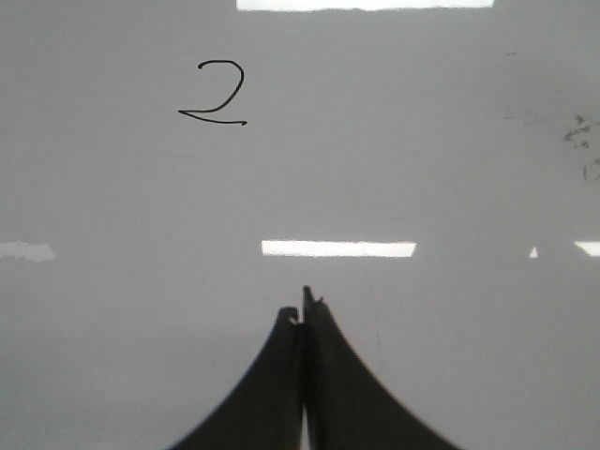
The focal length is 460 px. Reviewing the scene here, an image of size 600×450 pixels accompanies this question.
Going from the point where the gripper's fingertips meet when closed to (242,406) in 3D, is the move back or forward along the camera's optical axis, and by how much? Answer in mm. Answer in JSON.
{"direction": "back", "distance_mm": 45}

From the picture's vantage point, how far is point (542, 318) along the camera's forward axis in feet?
1.21

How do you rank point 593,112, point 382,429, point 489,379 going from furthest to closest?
point 593,112
point 489,379
point 382,429

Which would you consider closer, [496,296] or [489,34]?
[496,296]

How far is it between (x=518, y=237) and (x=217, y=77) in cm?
28.5

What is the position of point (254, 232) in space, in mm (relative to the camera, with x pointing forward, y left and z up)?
(380, 35, -15)

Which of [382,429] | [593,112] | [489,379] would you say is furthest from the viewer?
[593,112]

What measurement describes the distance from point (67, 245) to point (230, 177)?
0.14 m

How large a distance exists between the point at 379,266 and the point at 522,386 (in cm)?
14.1

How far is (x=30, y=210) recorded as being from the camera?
1.261ft

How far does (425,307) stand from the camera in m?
0.37

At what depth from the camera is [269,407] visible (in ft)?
0.23

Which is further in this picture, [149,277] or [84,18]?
[84,18]

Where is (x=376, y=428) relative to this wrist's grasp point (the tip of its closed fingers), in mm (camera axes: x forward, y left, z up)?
(-52, -8, 2)

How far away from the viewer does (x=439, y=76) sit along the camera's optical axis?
1.310 feet

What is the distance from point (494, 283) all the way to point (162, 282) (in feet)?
0.88

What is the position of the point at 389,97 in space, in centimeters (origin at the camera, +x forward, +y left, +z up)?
(39.7, -7.9, 10.1)

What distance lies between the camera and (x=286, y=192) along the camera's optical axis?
15.15 inches

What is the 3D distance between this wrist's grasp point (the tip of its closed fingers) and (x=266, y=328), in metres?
0.26

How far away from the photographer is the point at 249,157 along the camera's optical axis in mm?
389

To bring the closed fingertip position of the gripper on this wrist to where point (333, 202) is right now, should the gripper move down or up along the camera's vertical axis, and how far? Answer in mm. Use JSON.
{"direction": "up", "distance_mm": 42}

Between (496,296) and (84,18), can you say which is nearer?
(496,296)

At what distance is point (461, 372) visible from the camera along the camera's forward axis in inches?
14.20

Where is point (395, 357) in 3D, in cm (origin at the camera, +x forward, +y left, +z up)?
(36.3, -7.7, -11.2)

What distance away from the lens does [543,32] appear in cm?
40.4

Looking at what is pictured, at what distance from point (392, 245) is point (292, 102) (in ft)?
0.48

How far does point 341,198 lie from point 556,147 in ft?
0.61
